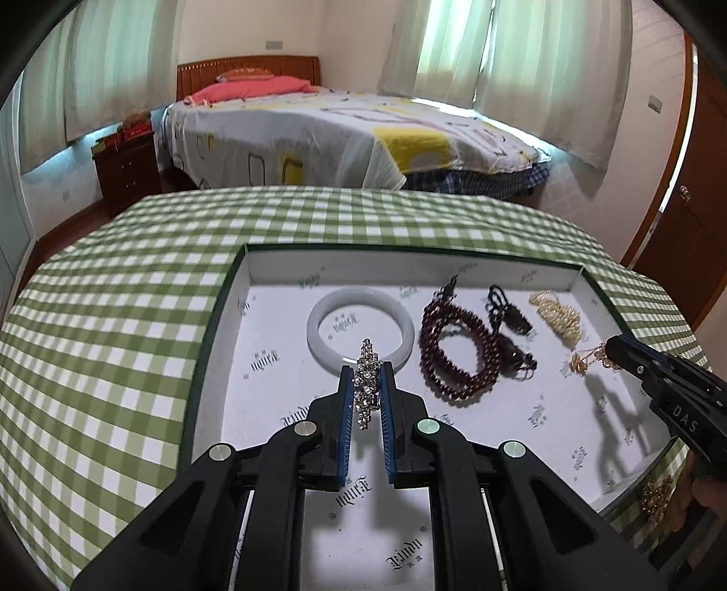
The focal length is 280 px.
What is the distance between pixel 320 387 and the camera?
15.2 cm

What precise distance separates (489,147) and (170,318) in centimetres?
100.9

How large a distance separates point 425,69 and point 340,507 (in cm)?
206.7

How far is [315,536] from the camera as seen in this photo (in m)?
0.093

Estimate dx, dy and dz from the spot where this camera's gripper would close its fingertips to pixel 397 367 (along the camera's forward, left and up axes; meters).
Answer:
(0.036, -0.018, -0.004)

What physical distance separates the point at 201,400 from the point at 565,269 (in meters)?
0.318

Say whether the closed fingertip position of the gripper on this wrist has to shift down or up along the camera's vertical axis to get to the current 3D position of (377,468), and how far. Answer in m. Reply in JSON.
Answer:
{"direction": "down", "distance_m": 0.047}

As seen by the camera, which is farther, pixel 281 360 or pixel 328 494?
pixel 281 360

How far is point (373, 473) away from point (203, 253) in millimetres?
231

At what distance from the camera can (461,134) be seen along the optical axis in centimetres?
72.5

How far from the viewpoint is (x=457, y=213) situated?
37.8cm

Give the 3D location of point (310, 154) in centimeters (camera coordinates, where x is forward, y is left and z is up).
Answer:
(49.8, 11.6, 30.4)

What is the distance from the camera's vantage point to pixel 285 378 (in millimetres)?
152

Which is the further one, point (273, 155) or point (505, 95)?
point (505, 95)

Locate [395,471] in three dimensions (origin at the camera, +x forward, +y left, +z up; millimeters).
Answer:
(62, -7, -42)

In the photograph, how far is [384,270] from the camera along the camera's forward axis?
8.30 inches

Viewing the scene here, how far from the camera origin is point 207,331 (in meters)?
0.128

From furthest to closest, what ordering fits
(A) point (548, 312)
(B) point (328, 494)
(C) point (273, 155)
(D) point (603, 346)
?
(C) point (273, 155), (A) point (548, 312), (D) point (603, 346), (B) point (328, 494)

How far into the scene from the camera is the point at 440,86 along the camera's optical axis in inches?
52.43

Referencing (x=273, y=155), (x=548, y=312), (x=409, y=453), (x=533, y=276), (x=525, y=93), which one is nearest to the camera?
(x=409, y=453)

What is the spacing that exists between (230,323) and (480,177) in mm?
785

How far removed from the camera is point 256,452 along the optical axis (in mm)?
67

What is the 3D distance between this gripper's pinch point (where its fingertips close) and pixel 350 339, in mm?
50

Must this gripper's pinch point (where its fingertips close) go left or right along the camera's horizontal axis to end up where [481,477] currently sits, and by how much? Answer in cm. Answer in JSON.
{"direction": "right", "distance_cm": 3.0}

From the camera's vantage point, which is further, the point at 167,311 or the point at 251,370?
the point at 167,311

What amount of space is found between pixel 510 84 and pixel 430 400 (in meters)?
1.776

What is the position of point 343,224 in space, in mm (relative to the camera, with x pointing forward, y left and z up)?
(287, 26, 84)
